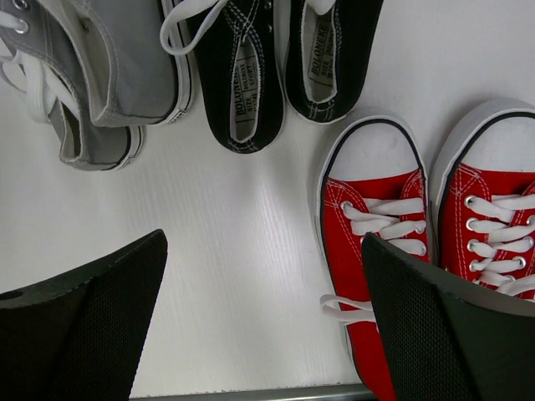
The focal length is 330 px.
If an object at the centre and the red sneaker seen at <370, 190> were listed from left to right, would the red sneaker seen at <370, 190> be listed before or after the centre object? after
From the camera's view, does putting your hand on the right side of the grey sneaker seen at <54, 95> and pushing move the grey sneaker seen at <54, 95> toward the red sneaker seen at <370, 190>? no
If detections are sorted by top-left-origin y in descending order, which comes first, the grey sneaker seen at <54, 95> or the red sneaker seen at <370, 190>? the red sneaker
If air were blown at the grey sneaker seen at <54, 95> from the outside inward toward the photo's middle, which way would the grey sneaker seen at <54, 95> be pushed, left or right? right
